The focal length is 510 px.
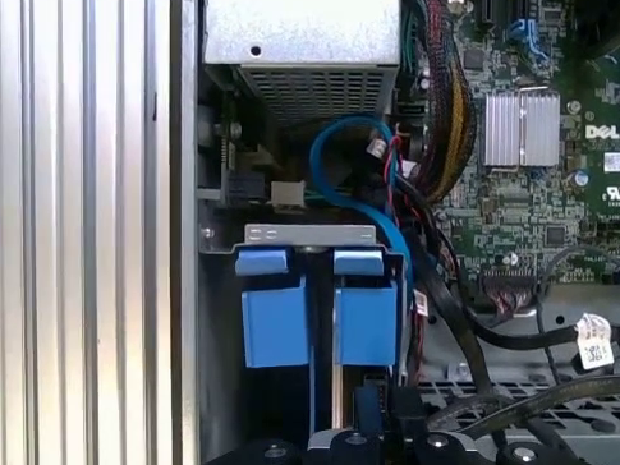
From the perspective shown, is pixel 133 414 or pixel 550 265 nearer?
pixel 550 265

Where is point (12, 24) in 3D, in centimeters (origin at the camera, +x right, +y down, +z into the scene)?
(-19.0, -13.3, 34.0)

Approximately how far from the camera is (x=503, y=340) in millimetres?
285

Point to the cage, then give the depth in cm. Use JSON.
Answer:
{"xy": [304, 235], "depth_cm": 17.0}

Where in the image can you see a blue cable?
[317,167]

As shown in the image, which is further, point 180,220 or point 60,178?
point 60,178

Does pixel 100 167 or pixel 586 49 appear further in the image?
pixel 100 167

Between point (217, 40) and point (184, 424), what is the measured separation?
0.122 metres

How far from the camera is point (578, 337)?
0.658 feet

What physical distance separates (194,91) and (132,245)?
0.639ft

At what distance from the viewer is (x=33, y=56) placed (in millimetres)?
339

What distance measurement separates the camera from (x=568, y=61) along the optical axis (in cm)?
29.3

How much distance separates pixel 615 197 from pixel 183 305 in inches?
10.36

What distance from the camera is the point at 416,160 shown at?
267 millimetres

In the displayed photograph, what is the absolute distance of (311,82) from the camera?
177 mm

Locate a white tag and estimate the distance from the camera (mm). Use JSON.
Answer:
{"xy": [595, 341], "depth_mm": 198}

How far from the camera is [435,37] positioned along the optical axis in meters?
0.225

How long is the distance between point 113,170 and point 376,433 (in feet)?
0.896

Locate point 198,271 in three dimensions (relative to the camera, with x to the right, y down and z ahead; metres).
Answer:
(-0.036, 0.013, 0.167)

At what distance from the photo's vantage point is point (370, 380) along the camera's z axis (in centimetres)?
17.4
